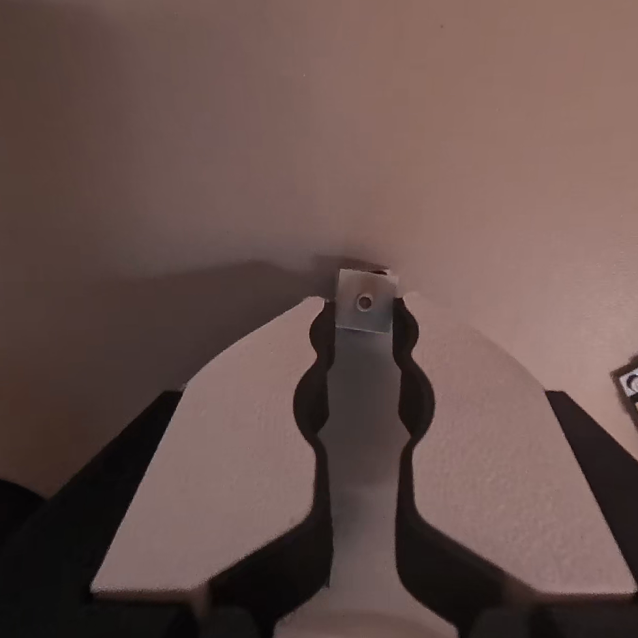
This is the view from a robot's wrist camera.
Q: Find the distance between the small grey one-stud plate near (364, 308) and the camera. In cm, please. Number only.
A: 14.6
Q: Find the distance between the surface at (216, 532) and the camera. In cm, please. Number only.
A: 7.0
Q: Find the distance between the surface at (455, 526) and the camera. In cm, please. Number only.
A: 6.8
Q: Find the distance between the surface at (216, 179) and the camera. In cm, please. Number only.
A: 15.7
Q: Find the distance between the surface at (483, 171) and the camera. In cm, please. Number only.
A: 15.0
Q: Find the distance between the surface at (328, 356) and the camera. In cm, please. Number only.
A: 12.1
